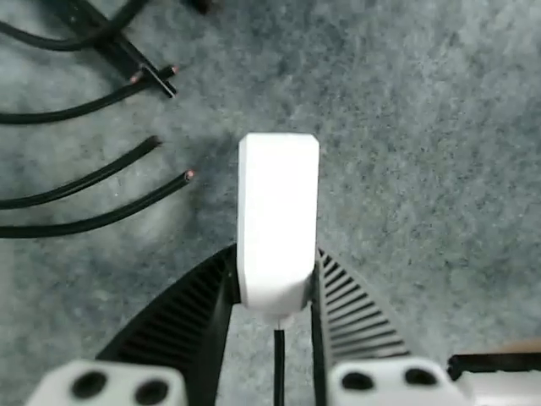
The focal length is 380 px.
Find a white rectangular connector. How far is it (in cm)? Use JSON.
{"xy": [279, 164], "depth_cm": 10.3}
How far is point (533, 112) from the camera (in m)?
0.131
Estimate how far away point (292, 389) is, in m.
0.193
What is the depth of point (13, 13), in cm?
12.8
